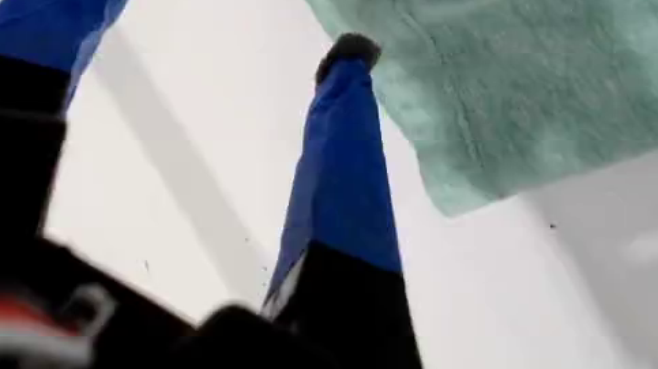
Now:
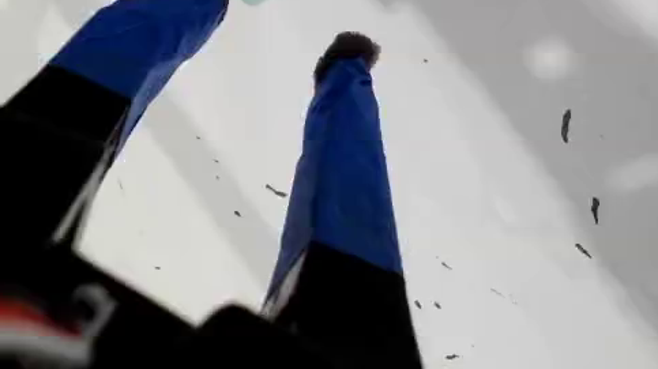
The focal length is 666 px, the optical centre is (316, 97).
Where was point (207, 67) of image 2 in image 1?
[269, 174]
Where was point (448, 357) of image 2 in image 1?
out of view
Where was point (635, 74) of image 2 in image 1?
out of view
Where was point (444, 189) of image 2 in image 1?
[534, 362]
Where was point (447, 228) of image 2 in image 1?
out of view
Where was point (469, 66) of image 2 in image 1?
[591, 251]
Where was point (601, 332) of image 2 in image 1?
out of view
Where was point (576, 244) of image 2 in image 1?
out of view
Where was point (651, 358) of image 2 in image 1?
out of view
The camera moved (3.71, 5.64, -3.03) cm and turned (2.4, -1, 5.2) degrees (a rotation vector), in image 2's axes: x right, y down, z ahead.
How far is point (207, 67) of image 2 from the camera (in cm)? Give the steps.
Match in image 1: (269, 174)
Lens distortion: small
With the camera's turn undone = (269, 174) rotated by (-2.4, 1, -5.2) degrees = (289, 206)
Disparity in y = 206 - 67 = 139 px
Pixels from centre = 206 - 97 = 109 px
Depth = (focal length × move down - pixels from centre × move ahead) / disparity = (666 × 5.64 - 109 × (-3.03)) / 139 = (3756.24 - (-330.27)) / 139 = 4086.51 / 139 = 29.4 cm
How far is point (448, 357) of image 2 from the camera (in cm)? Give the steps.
Match in image 1: out of view, so can't triangulate
Depth by eye ≈ 28.6 cm
